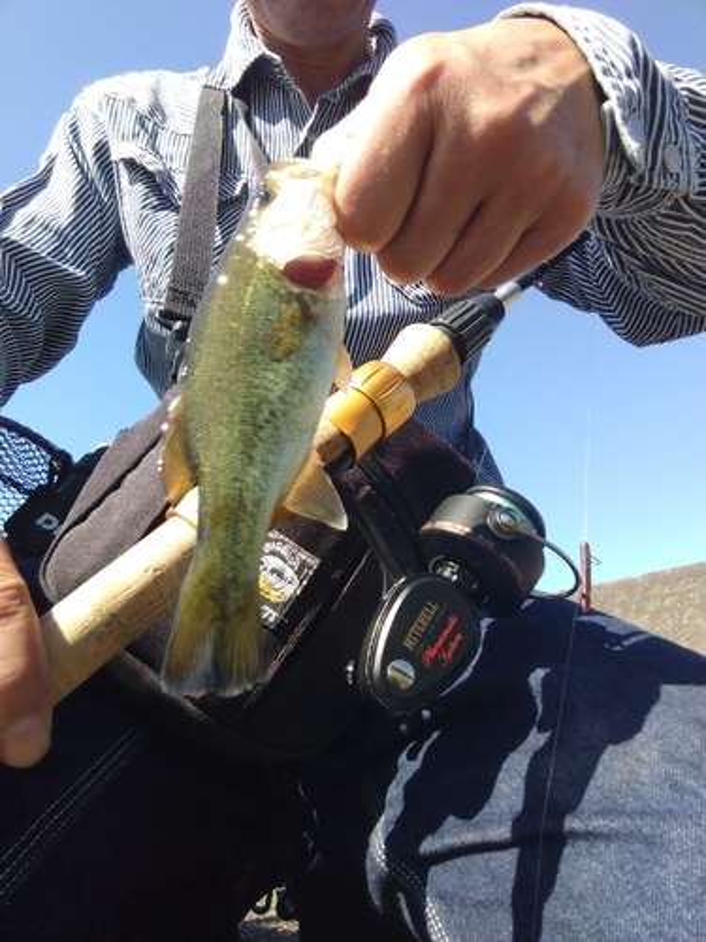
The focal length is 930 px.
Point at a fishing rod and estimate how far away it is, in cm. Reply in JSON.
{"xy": [337, 451], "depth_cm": 47.2}
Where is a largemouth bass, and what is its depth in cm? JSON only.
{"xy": [253, 419], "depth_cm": 40.8}
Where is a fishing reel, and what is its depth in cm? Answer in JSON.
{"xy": [452, 596], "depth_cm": 48.4}
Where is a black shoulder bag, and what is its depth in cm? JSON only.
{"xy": [292, 552], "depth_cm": 52.6}
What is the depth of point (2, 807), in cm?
48.5
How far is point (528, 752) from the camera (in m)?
0.494
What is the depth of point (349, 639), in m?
0.523
